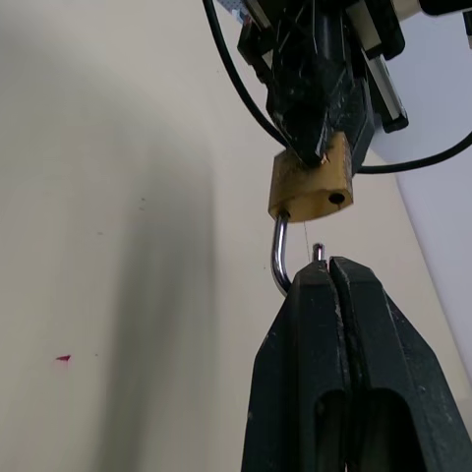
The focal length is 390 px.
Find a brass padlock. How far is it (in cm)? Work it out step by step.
Pixel: (318, 192)
Edges: (270, 194), (350, 168)
Span in the image = sqrt((350 - 270)**2 + (194 - 168)**2) = 84 px
Actual span ~ 2.6 cm
Depth = focal length * actual span / span in the image = 390 * 2.6 / 84 = 12.1 cm
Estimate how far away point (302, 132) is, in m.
0.116
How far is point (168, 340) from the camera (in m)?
0.240
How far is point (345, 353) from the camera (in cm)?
6.4
